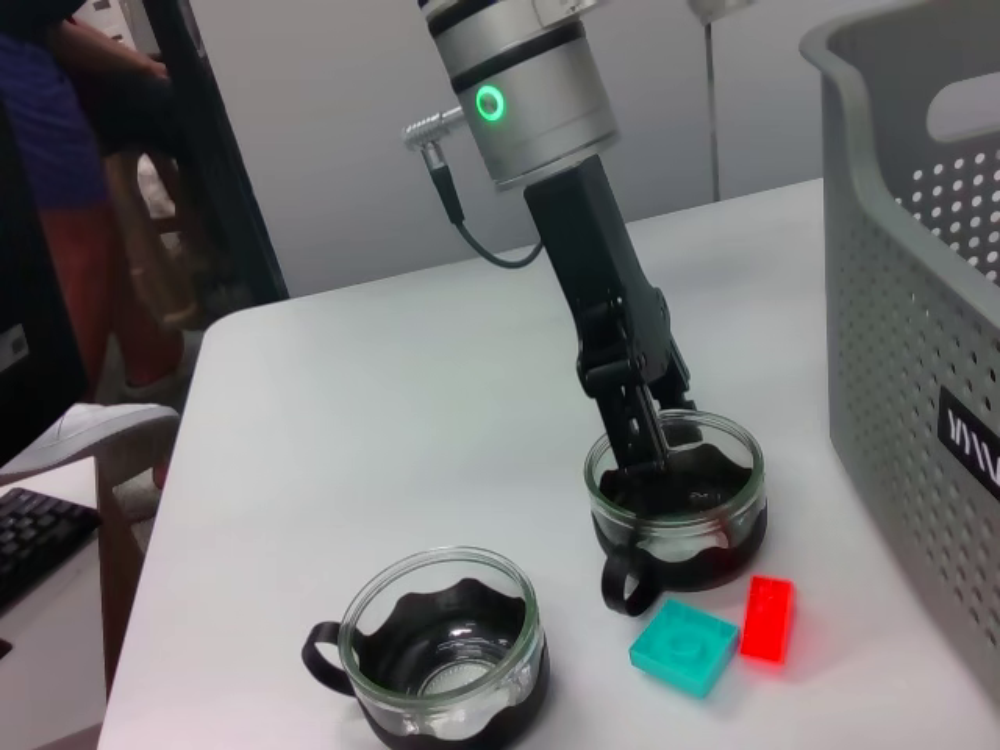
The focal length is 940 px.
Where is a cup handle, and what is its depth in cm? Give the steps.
Pixel: (622, 563)
Opposite edges: (630, 547), (630, 616)
Apparent size = 616 − 547 = 69 px
True size ≈ 2.8 cm
Distance = focal length × true size / apparent size = 940 × 2.8 / 69 = 38.1 cm
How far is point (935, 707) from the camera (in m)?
0.335
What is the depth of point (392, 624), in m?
0.372
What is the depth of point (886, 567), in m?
0.391
